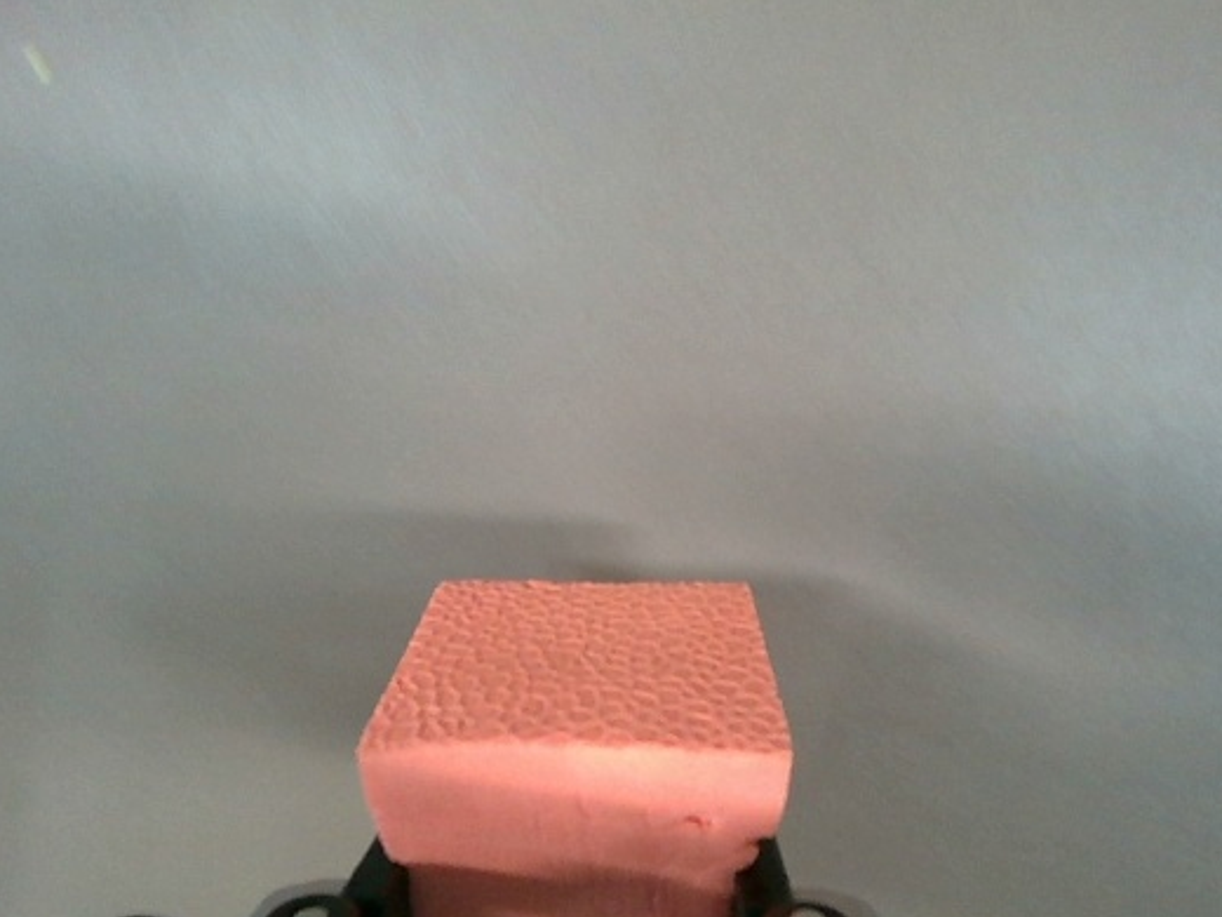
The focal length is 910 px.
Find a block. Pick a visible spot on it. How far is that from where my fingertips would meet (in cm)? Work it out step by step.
Where the fingertips would meet: at (582, 876), depth: about 16.4 cm
Block: at (576, 758), depth: about 12.1 cm
Ahead = object depth - fingertip depth = 12.1 - 16.4 = -4.3 cm
Right of the fingertips: about 0.2 cm
Down from the fingertips: about -3.2 cm
Total distance = sqrt(ahead^2 + right^2 + down^2) = sqrt((-4.3)^2 + 0.2^2 + (-3.2)^2) = 5.4 cm
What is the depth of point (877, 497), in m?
0.219
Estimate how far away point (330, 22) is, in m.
0.204
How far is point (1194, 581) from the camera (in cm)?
21.8
